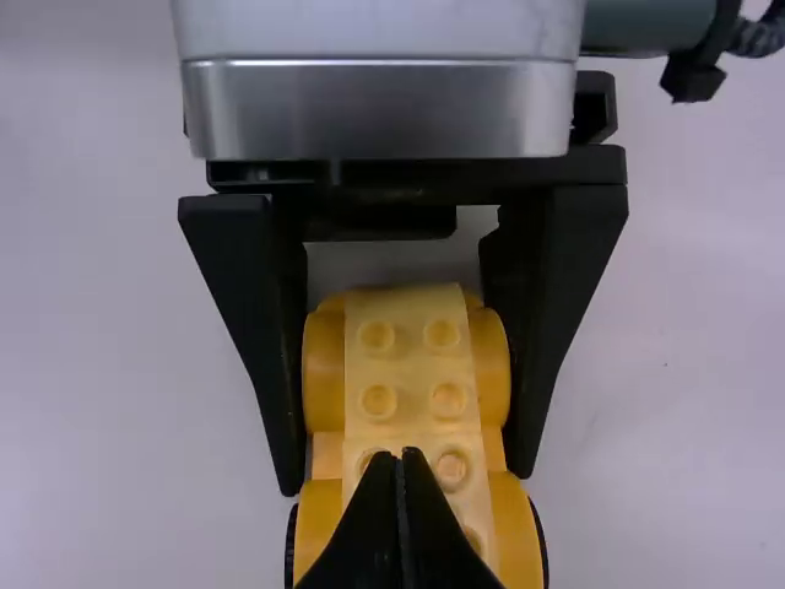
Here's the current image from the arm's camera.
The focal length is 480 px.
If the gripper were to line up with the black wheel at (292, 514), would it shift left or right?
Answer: For the black wheel at (292, 514), it's left.
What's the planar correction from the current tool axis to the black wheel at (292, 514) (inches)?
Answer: You'd move 1.0 in left and 1.0 in down.
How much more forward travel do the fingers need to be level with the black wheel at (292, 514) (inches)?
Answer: Around 0.5 in to go.
